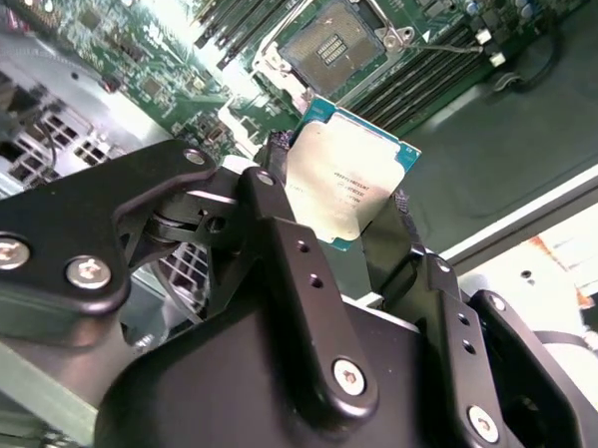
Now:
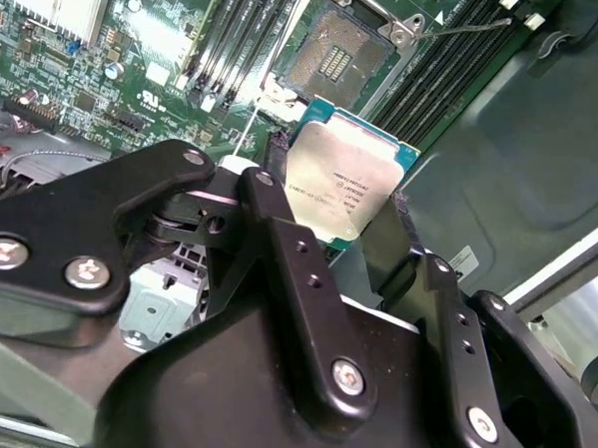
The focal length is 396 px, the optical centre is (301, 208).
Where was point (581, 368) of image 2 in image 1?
hidden
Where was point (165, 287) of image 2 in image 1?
hidden
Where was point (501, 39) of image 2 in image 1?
[469, 67]
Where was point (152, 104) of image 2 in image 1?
[156, 40]
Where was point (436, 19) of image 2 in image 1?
[423, 36]
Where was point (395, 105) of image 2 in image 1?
[373, 100]
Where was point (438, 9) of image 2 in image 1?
[427, 28]
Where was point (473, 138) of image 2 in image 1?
[430, 143]
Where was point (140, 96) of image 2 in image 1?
[146, 29]
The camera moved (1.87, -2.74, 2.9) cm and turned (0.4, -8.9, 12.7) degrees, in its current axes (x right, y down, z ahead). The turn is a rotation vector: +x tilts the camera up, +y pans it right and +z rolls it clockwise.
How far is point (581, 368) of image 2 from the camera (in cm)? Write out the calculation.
Match in image 1: hidden, so can't triangulate
Depth by eye ~ 31.1 cm
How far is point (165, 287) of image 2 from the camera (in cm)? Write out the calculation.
Match in image 1: hidden, so can't triangulate
Depth by eye ~ 25.8 cm
